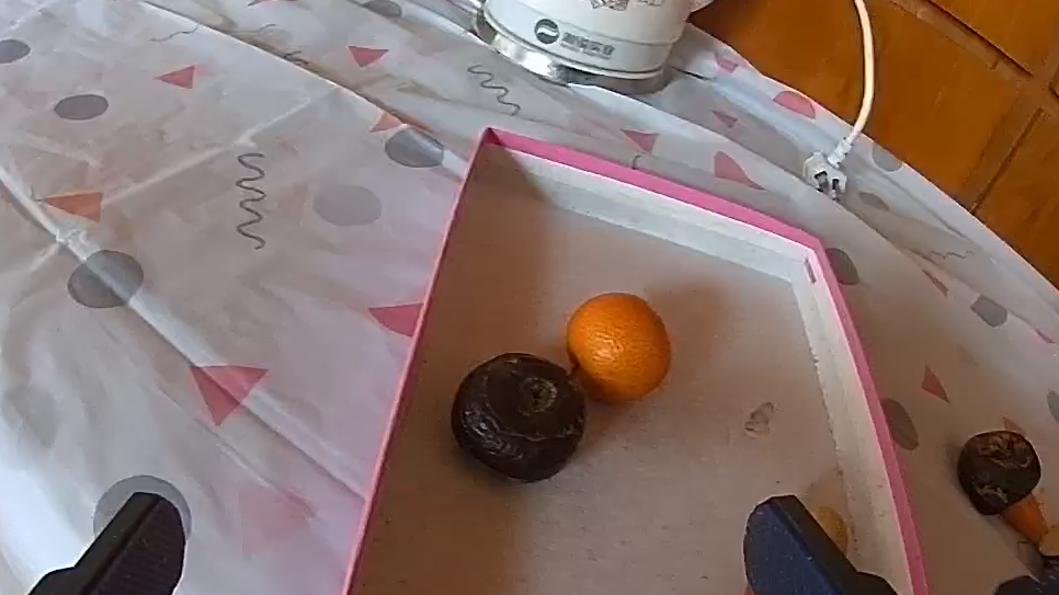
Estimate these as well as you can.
check: width of the dark round fruit at (520, 409) < 8.1 centimetres?
(1) No
(2) Yes
Answer: 2
Looking at this photo, what's the depth of the dark round fruit at (520, 409)?
(1) 13 centimetres
(2) 20 centimetres
Answer: 2
